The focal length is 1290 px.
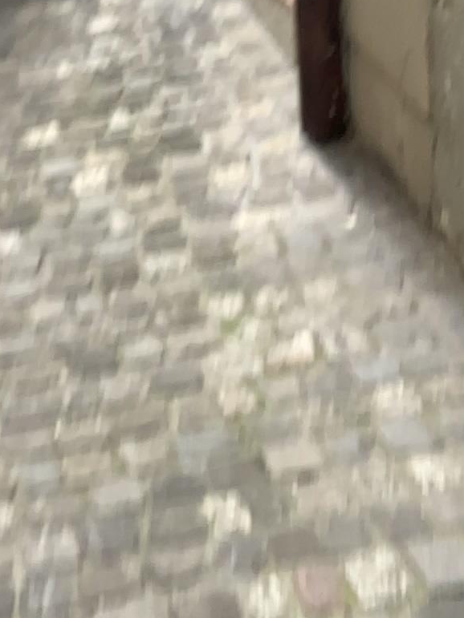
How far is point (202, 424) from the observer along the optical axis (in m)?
2.23

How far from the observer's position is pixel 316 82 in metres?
3.07

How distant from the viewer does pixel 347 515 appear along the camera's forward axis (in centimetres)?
203

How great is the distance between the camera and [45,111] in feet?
11.1

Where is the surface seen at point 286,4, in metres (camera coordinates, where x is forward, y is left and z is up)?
(3.65, -0.15, 0.86)

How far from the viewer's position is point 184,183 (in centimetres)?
297

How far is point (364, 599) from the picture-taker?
1872 mm

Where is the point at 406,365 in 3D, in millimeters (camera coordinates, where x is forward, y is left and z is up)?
(2351, -310, -99)

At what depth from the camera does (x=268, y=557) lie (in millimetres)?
1954

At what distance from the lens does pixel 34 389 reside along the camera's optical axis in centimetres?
235

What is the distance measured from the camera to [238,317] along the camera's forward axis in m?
2.50
